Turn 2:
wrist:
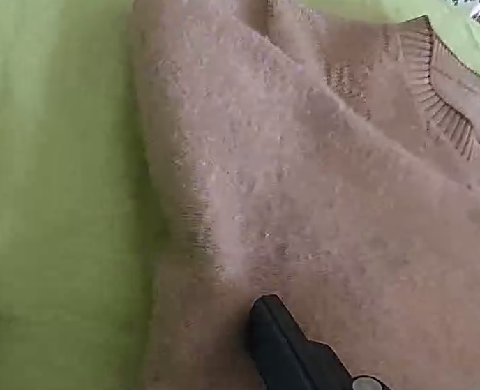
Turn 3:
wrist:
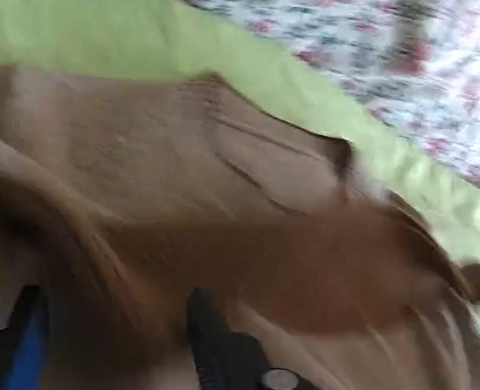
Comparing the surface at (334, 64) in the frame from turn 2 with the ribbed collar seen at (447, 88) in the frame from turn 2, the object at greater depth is the ribbed collar seen at (447, 88) in the frame from turn 2.
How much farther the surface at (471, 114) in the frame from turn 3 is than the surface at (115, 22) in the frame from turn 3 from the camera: 311 millimetres.
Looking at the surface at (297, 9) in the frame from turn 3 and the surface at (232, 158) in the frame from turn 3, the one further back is the surface at (297, 9) in the frame from turn 3.
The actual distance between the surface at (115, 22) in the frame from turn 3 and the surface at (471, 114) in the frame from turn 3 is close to 533 millimetres.
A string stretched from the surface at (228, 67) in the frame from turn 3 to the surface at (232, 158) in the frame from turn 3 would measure 103 millimetres.
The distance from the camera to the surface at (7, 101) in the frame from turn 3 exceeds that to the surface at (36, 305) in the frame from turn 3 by 63 millimetres.
